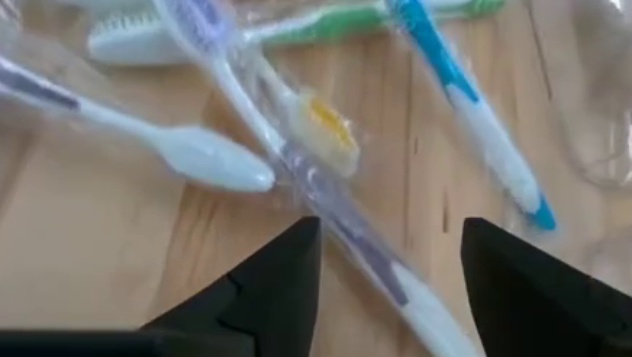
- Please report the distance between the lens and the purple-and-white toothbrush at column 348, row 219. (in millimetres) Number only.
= 159
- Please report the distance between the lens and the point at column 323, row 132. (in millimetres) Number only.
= 159
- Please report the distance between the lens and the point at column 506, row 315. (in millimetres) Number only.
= 81
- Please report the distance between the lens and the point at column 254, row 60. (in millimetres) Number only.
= 163
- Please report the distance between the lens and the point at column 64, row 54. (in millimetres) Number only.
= 151
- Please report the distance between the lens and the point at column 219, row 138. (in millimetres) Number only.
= 133
